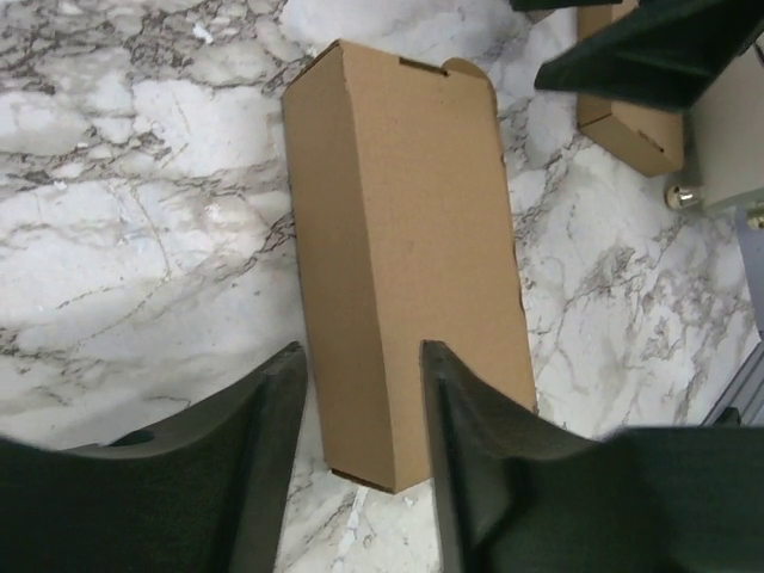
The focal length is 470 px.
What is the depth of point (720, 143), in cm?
43.9
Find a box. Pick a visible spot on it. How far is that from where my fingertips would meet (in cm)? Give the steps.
Where the fingertips would meet: pixel (363, 351), depth ≈ 14.9 cm
Box: pixel (399, 178), depth ≈ 19.5 cm
Forward = object depth - fingertip depth = 19.5 - 14.9 = 4.6 cm
Right of the fingertips ≈ 1.3 cm
Down from the fingertips ≈ -6.6 cm
Straight-line distance = √(forward² + right² + down²) = √(4.6² + 1.3² + (-6.6)²) = 8.1 cm
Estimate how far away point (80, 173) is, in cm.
17.2
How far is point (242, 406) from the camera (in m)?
0.09
